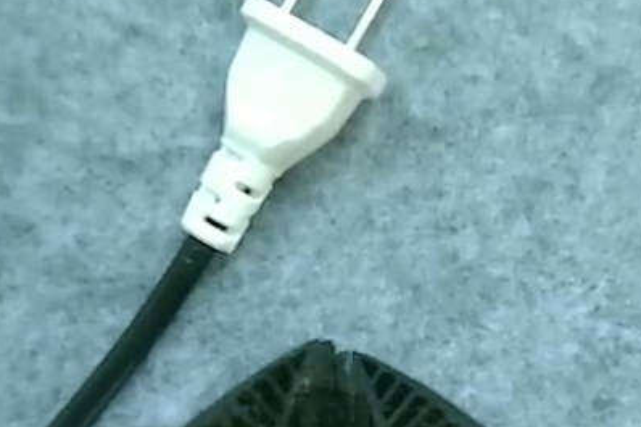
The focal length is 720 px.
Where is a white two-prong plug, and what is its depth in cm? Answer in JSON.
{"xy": [300, 81], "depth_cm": 11.4}
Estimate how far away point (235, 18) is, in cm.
12.6
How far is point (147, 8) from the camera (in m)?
0.126
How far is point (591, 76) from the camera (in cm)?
12.8
